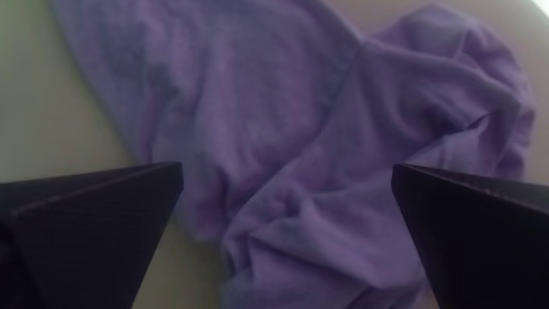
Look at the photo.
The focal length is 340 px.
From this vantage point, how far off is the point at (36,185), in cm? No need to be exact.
6 centimeters
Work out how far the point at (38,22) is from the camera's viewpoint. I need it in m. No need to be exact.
0.28 meters
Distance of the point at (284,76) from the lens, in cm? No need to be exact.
21 centimeters
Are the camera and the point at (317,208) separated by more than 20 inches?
no
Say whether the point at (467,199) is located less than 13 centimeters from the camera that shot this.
yes
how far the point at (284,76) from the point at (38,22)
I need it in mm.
280 millimeters
